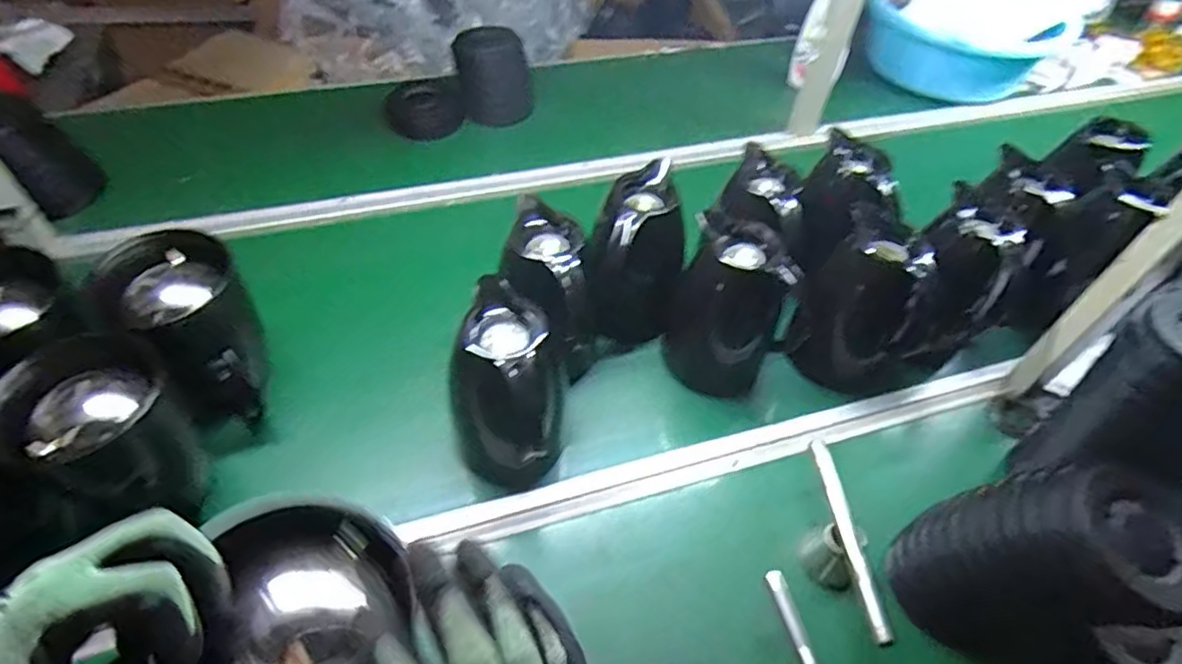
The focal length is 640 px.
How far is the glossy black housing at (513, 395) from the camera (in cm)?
68.7
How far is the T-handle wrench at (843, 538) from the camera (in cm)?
65.5
